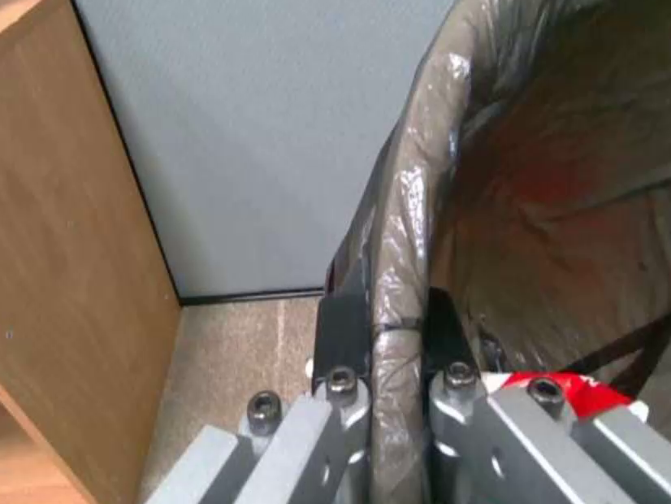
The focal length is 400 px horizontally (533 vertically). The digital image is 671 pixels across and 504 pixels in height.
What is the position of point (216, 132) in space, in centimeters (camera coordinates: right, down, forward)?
(-17.9, -13.4, 60.4)

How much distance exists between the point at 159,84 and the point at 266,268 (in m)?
0.30

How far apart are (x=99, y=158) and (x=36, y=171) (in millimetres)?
111

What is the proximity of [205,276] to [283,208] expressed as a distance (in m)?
0.20

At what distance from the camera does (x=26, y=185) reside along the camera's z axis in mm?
410

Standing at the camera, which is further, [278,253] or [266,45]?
[278,253]

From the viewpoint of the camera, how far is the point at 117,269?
56.5cm

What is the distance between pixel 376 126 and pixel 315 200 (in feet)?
0.46

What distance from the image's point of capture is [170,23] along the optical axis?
0.52 meters

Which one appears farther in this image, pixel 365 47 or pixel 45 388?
pixel 365 47

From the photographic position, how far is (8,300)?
1.256 feet

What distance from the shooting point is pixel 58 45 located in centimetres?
46.3

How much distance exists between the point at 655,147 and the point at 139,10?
54.9cm

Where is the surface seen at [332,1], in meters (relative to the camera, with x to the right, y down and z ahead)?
(-0.004, -0.234, 0.503)

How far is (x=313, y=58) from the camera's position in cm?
54.1

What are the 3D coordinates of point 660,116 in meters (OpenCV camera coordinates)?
(0.158, -0.049, 0.190)

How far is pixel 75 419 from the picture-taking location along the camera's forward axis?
471 millimetres

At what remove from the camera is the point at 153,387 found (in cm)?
66.1

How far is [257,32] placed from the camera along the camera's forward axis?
52.4cm

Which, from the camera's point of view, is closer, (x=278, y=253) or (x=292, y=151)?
(x=292, y=151)

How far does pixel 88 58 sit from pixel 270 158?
9.92 inches

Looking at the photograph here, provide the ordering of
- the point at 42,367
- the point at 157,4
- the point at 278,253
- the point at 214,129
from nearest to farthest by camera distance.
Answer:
the point at 42,367, the point at 157,4, the point at 214,129, the point at 278,253

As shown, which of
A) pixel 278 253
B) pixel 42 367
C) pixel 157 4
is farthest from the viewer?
pixel 278 253
